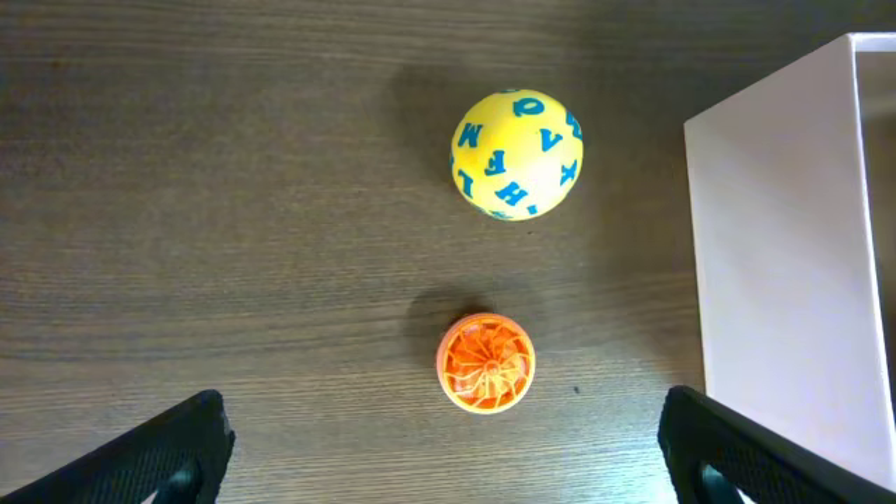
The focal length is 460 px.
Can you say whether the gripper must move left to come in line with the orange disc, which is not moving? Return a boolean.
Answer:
false
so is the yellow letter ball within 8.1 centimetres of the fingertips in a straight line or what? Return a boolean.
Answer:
false
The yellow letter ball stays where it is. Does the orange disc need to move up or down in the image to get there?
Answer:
up
